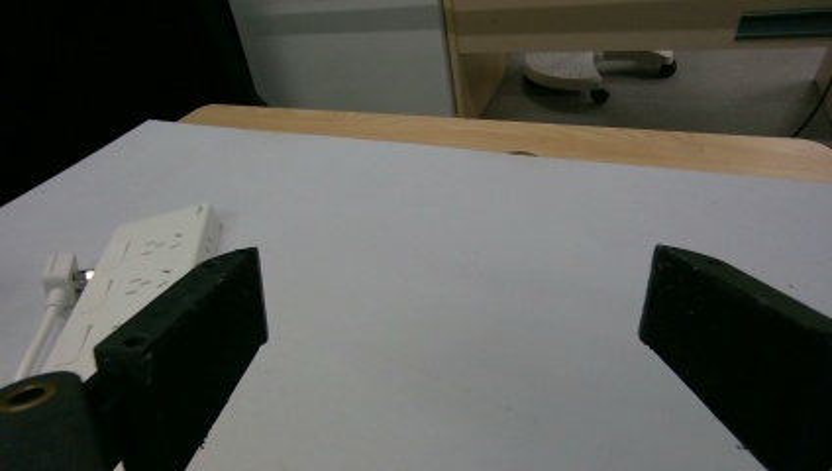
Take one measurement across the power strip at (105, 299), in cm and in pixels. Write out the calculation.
Physical size ≈ 15.3 cm
Endpoints: (49, 354), (204, 204)
Size in pixels = √((204 − 49)² + (354 − 204)²) = 216 px
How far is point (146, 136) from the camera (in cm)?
58.9
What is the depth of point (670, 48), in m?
1.178
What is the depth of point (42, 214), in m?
0.468
